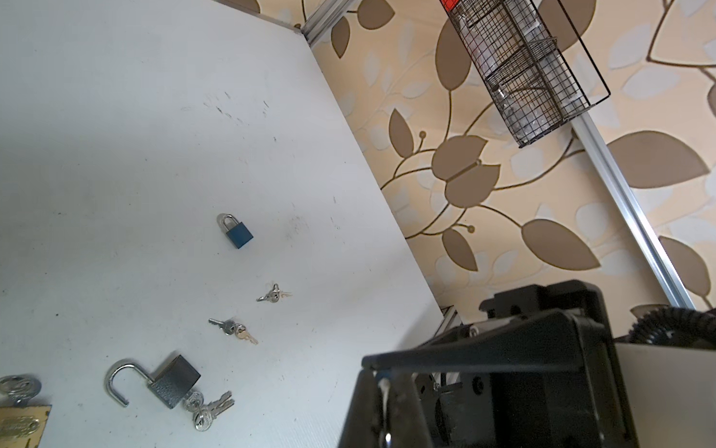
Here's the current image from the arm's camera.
how about pixel 135,257, is it farther than 70cm from the camera
nope
how about pixel 222,372, is it farther than 20cm from the camera
yep
how about pixel 46,80, is it farther than 20cm from the camera
yep
how about pixel 78,421, is it farther than 50cm from the camera
nope
how about pixel 532,234, is it farther than 90cm from the camera
nope
how about pixel 155,447, is it farther than 60cm from the camera
nope
